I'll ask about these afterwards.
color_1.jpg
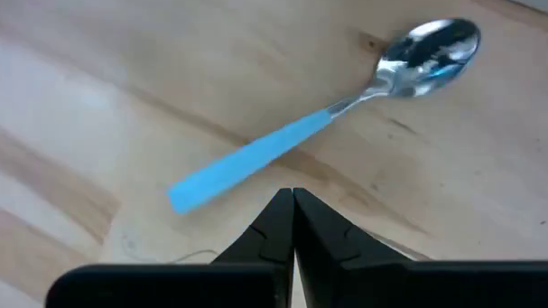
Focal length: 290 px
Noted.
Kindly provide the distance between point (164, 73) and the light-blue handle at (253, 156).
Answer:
Roughly 6.5 centimeters.
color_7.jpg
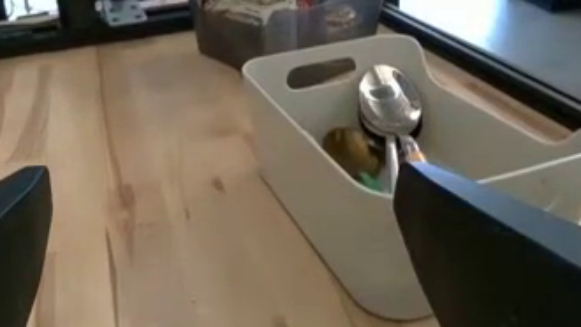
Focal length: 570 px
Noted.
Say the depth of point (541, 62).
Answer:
I'd estimate 281.7 centimeters.
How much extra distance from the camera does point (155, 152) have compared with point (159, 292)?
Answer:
Just about 13.7 centimeters.
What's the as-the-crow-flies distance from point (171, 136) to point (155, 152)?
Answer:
Around 2.7 centimeters, point to point.
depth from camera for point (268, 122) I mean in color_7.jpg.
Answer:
The camera is 37.4 centimeters from point (268, 122).
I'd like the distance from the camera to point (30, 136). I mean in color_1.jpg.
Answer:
Maybe 16.9 centimeters.
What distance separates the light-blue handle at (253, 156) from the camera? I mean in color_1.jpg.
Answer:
About 15.0 centimeters from the camera.
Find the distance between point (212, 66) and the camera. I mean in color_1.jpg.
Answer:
About 15.2 centimeters.
